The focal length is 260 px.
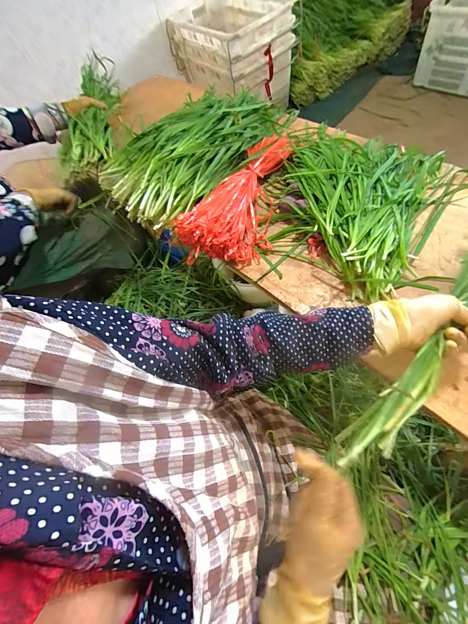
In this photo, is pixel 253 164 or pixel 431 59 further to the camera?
pixel 431 59

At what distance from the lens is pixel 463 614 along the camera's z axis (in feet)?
1.223

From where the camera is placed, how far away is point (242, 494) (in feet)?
0.828

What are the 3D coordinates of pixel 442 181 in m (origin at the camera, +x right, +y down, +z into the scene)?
(0.418, -0.262, 0.525)

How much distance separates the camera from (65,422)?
0.154 metres

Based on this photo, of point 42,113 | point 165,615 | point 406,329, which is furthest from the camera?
point 42,113

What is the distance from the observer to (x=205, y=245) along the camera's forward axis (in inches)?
20.50

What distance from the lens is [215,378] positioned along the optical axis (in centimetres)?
28.1

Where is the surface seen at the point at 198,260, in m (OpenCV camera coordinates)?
(-0.143, -0.207, 1.057)

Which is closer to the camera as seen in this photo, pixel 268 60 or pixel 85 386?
pixel 85 386

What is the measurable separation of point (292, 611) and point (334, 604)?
0.761 ft

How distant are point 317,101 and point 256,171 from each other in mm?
1815

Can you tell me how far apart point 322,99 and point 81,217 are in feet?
6.260

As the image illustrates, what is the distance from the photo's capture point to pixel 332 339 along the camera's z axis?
1.058 feet

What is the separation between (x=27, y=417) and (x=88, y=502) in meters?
0.056

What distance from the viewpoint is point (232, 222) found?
0.492 m

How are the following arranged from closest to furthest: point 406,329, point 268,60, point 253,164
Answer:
point 406,329
point 253,164
point 268,60

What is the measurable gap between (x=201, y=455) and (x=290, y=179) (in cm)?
52.8

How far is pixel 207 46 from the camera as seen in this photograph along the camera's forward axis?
1.402 m

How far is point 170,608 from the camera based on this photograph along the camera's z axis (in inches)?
6.32

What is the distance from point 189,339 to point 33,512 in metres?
0.163

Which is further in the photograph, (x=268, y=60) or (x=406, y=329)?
(x=268, y=60)

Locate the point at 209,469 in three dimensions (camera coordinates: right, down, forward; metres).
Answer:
(-0.022, 0.139, 0.232)
